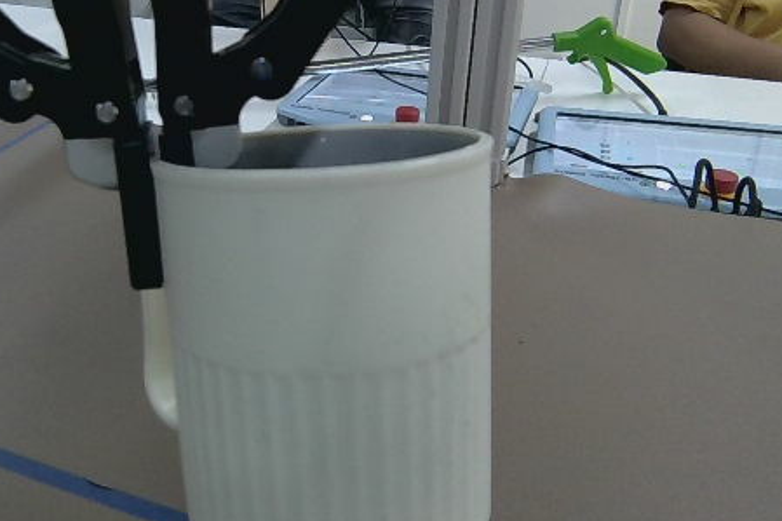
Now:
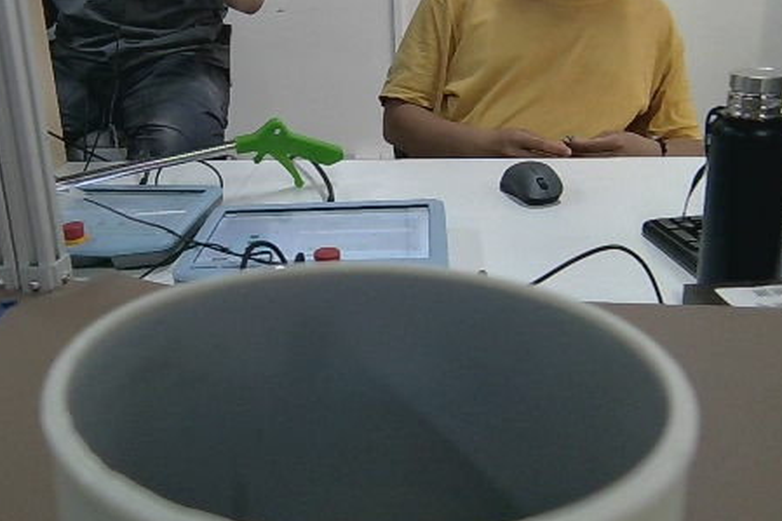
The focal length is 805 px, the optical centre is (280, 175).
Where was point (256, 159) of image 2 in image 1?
[571, 59]
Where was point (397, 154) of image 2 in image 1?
[673, 66]
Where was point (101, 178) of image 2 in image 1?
[406, 62]
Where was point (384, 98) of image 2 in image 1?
[667, 4]
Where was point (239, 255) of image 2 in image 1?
[609, 165]
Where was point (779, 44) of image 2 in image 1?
out of view
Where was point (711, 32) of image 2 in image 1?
out of view
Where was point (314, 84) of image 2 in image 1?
out of view
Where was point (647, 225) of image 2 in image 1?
out of view
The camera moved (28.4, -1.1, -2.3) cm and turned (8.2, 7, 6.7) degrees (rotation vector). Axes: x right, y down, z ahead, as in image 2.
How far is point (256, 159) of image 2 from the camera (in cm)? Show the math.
In image 1: (571, 59)
Lens distortion: small
With the camera's turn undone = (571, 59) rotated by (-8.2, -7, -6.7) degrees = (453, 151)
Disparity in x = 453 − 256 = 197 px
Pixels from centre = 453 − 280 = 173 px
Depth = (focal length × move right − pixels from centre × move ahead) ÷ disparity = (805 × 28.4 − 173 × (-2.3)) ÷ 197 = (22862 − (-397.9)) ÷ 197 = 23259.9 ÷ 197 = 118.1 cm
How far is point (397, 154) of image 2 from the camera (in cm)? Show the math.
In image 1: (673, 66)
Lens distortion: small
With the camera's turn undone = (673, 66) rotated by (-8.2, -7, -6.7) degrees = (546, 147)
Disparity in x = 546 − 397 = 149 px
Pixels from centre = 546 − 280 = 266 px
Depth = (focal length × move right − pixels from centre × move ahead) ÷ disparity = (805 × 28.4 − 266 × (-2.3)) ÷ 149 = (22862 − (-611.8)) ÷ 149 = 23473.8 ÷ 149 = 157.5 cm
